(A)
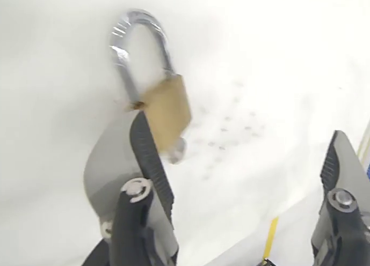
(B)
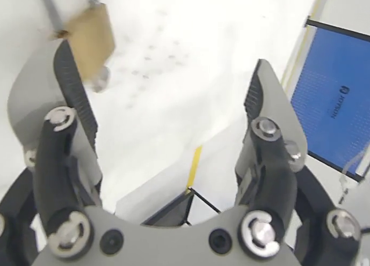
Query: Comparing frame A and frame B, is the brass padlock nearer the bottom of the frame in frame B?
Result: no
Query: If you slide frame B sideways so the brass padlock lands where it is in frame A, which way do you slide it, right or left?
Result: right
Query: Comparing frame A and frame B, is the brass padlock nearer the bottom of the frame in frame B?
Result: no
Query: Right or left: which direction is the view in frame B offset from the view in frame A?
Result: right
